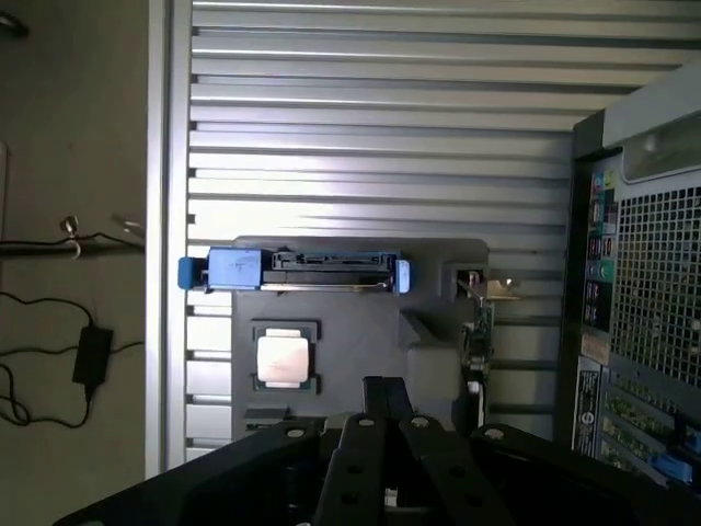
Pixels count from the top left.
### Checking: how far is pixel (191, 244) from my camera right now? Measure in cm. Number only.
37.8

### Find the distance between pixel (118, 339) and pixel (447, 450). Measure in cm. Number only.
134.7

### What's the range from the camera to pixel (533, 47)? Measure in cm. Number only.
36.4

